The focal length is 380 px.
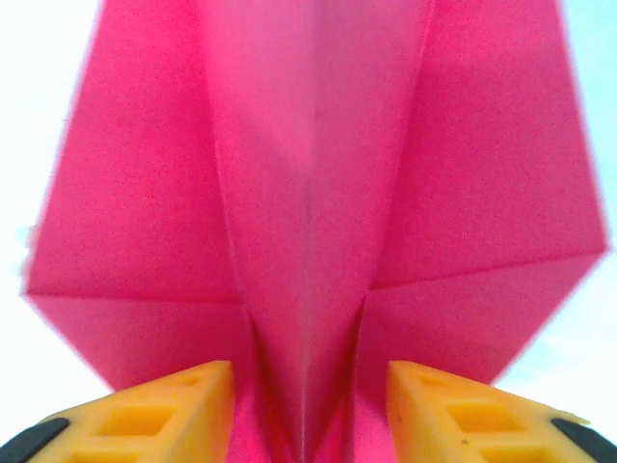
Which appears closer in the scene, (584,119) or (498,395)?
(498,395)

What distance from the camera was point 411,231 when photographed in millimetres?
98

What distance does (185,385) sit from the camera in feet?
0.252

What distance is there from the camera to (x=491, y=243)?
0.094 metres

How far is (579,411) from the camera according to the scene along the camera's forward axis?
110 millimetres

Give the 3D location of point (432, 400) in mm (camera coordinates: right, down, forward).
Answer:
(23, 30, 69)

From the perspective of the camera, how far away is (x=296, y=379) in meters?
0.093

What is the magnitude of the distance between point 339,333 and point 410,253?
27 millimetres

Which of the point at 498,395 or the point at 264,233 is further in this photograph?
the point at 264,233

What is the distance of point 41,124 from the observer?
0.102m

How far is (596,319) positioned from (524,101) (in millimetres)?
65

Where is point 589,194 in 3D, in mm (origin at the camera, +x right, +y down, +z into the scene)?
(71, -10, 94)

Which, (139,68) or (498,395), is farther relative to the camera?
(139,68)

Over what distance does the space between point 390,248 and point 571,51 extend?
69 millimetres

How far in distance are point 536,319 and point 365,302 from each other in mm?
41

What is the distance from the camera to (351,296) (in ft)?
0.310

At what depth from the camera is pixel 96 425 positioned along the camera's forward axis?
0.062 metres
